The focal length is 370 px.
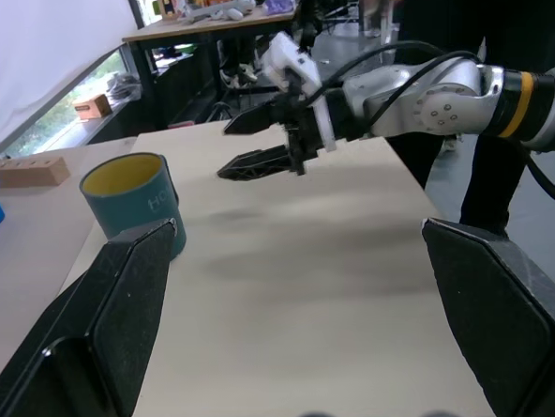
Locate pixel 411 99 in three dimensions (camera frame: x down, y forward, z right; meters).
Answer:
(-0.093, 0.318, 0.114)

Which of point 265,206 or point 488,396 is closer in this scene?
point 488,396

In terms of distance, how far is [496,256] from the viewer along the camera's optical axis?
0.073 m

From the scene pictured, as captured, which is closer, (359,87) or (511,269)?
(511,269)

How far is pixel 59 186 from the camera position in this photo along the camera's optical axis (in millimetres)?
559

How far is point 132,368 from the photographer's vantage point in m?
0.071

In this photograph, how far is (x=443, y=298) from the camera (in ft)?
0.303

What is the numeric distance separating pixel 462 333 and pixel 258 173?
12.60 inches

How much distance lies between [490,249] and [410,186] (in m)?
0.371

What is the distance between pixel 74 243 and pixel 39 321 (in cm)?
41.8

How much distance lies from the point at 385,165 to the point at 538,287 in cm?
42.3

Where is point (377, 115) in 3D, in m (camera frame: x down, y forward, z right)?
(-0.081, 0.323, 0.086)

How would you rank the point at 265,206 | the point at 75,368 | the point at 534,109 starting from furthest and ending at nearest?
1. the point at 265,206
2. the point at 534,109
3. the point at 75,368

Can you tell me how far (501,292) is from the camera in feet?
0.231

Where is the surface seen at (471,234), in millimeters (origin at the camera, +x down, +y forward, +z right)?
(6, 83, 43)

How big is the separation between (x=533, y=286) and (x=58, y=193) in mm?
605

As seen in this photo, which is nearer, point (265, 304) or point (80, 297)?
point (80, 297)

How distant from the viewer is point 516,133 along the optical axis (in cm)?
32.3

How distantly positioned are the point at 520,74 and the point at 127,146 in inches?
23.00

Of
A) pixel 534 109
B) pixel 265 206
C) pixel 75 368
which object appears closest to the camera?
pixel 75 368

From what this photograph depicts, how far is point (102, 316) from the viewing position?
0.201 ft

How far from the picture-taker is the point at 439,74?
312mm

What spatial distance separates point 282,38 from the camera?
33.0 cm
